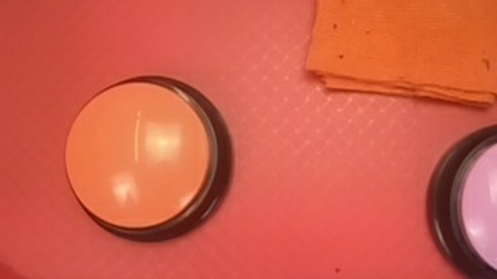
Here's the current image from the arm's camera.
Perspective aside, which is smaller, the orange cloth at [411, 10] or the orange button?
the orange button
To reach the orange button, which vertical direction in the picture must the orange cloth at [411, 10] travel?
down
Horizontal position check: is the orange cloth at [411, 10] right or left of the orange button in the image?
right
